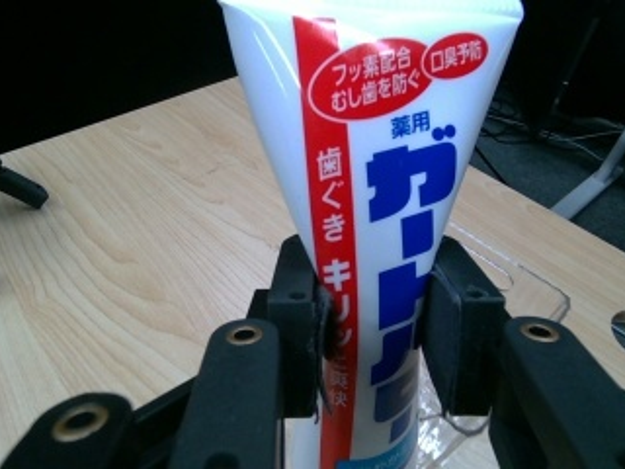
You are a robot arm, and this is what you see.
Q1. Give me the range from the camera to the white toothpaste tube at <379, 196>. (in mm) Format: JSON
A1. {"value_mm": 73}

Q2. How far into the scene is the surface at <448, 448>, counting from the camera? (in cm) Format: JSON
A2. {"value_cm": 25.7}

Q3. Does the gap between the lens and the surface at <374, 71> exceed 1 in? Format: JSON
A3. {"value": true}

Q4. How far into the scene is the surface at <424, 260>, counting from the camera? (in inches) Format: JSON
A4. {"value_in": 3.2}

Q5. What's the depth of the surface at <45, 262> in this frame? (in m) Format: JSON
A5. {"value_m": 0.354}

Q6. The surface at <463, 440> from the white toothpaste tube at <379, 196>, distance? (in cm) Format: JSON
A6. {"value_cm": 24.7}

